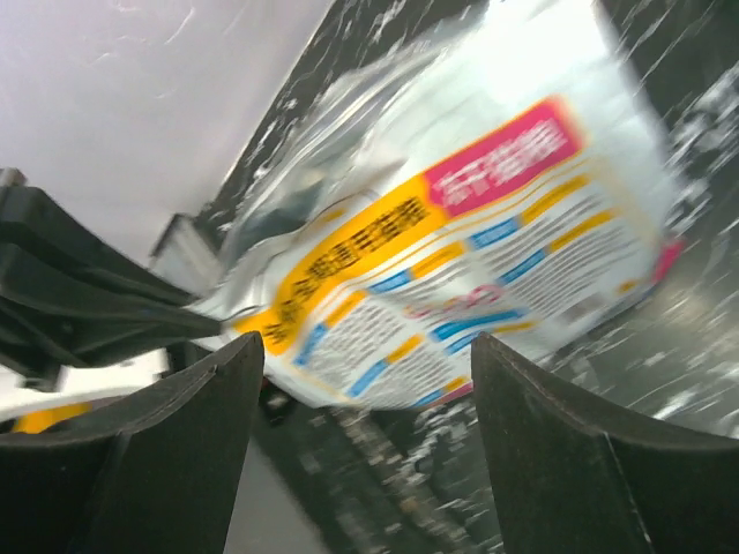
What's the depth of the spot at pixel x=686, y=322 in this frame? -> It's 37.6 centimetres away.
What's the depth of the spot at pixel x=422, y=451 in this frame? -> It's 48.9 centimetres away.
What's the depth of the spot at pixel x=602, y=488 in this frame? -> It's 6.5 centimetres away.
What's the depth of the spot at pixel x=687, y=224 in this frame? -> It's 38.4 centimetres away.
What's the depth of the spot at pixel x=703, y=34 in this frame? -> It's 39.5 centimetres away.
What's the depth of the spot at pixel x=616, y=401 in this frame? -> It's 39.7 centimetres away.
